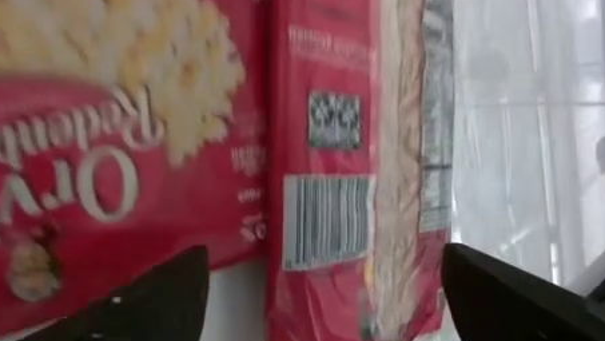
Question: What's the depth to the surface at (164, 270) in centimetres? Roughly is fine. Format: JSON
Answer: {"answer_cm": 9}

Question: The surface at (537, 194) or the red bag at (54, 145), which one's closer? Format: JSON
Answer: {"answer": "red bag at (54, 145)"}

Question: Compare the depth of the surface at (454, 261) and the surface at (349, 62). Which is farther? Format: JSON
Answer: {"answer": "surface at (349, 62)"}

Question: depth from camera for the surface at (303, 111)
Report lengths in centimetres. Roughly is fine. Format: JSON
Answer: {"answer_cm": 11}

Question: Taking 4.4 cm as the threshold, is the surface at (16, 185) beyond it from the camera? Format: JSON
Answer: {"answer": true}

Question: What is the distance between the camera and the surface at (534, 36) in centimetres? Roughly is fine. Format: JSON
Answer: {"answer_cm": 23}

